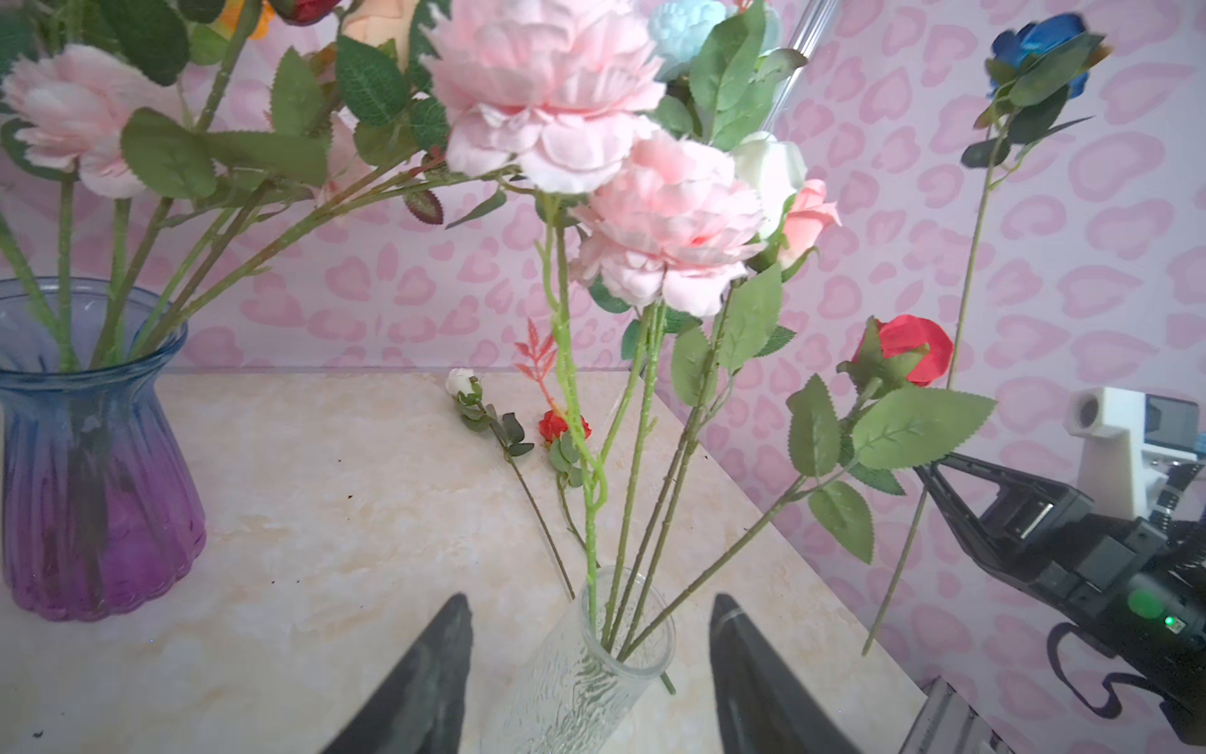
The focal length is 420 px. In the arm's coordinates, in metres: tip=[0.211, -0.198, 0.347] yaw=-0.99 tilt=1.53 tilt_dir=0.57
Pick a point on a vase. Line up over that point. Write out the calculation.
Vase: pixel (571, 695)
Where the gripper would land: below the image
Offset right in the image ≈ 0.072 m
Offset up in the image ≈ 0.083 m
Image right, in the arm's axes = (cos(yaw), sin(yaw)) = (cos(-0.99), sin(-0.99)) = (0.549, -0.836)
Image up, in the arm's axes = (-sin(yaw), cos(yaw)) = (0.836, 0.549)
Move = offset right × image right + offset up × image up = 0.072 × (0.549, -0.836) + 0.083 × (0.836, 0.549) = (0.109, -0.015) m
Goal = tip + move = (0.211, -0.198) + (0.109, -0.015) = (0.320, -0.213) m
Length of the move = √(0.109² + (-0.015)²) = 0.110 m
Already lined up (within 0.02 m)? 0.110 ≥ 0.02, so no
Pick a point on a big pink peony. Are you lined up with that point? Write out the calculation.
Big pink peony: pixel (542, 69)
Where the gripper would land: below the image
Offset right in the image ≈ -0.050 m
Offset up in the image ≈ 0.078 m
Image right, in the arm's axes = (cos(yaw), sin(yaw)) = (cos(-0.99), sin(-0.99)) = (0.549, -0.836)
Image up, in the arm's axes = (-sin(yaw), cos(yaw)) = (0.836, 0.549)
Move = offset right × image right + offset up × image up = -0.050 × (0.549, -0.836) + 0.078 × (0.836, 0.549) = (0.038, 0.085) m
Goal = tip + move = (0.211, -0.198) + (0.038, 0.085) = (0.249, -0.113) m
Length of the move = √(0.038² + 0.085²) = 0.093 m
Lined up (within 0.02 m)? 0.093 ≥ 0.02, so no
